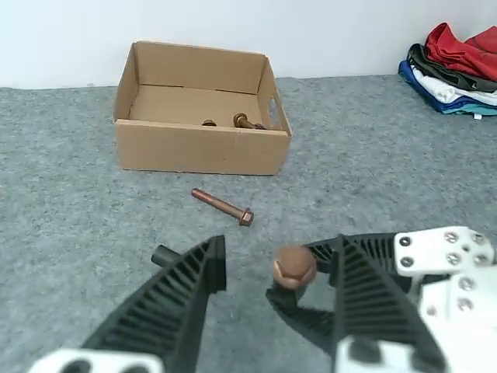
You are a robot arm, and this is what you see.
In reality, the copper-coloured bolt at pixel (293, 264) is 1.9 centimetres wide.
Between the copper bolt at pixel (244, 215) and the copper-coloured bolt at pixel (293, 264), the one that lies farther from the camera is the copper bolt.
